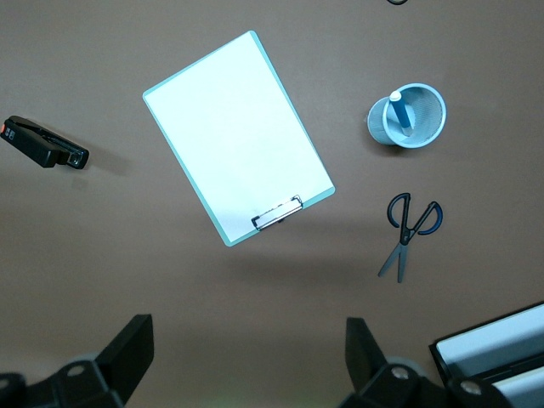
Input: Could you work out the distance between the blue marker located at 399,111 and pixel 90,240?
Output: Approximately 582 millimeters.
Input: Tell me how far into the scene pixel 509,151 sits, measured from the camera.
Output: Approximately 561 millimeters.
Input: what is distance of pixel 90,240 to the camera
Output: Approximately 614 millimeters.
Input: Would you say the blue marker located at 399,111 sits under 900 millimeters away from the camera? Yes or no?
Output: Yes.
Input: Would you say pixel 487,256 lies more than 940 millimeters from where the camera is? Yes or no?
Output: No.
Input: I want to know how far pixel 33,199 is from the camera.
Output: Approximately 606 millimeters.
